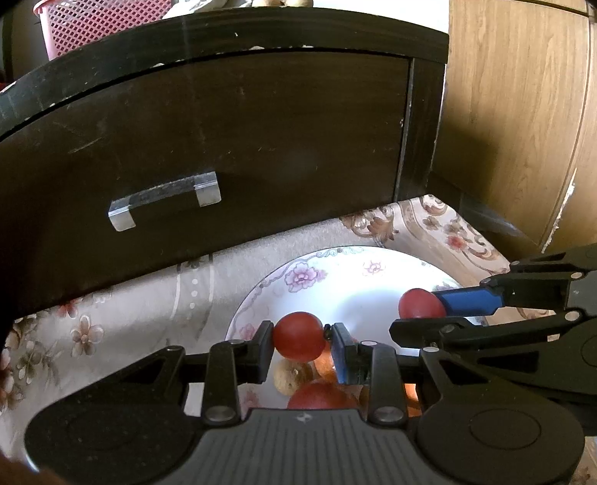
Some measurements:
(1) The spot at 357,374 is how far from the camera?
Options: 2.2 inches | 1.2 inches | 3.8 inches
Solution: 3.8 inches
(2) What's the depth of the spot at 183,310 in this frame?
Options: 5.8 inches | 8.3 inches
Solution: 8.3 inches
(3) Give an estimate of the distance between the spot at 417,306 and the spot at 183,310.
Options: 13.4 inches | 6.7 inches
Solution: 6.7 inches
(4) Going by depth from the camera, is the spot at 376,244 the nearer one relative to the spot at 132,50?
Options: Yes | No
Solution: No
